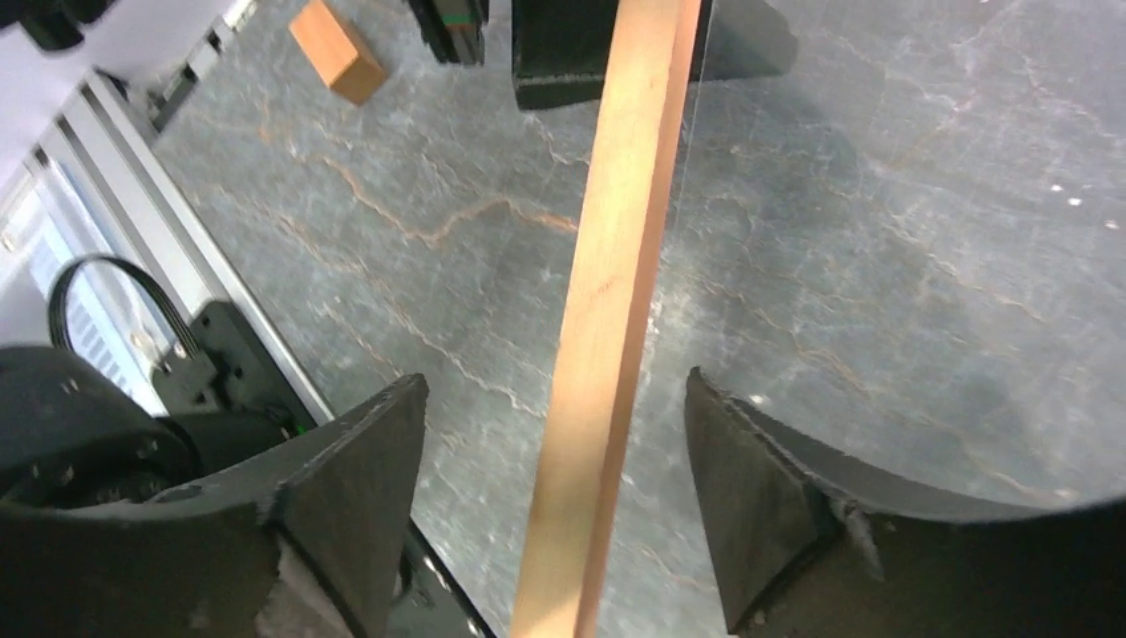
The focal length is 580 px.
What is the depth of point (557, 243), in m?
0.271
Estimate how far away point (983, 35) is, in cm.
22.0
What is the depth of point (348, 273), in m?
0.309
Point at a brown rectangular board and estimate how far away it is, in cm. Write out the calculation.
Position in the image: (572, 588)
Opposite edges: (564, 311), (645, 325)
Size in pixels = √((645 - 564)² + (325 - 311)²) = 82 px
True size ≈ 1.9 cm
Distance = focal length × true size / size in pixels = 580 × 1.9 / 82 = 13.4 cm
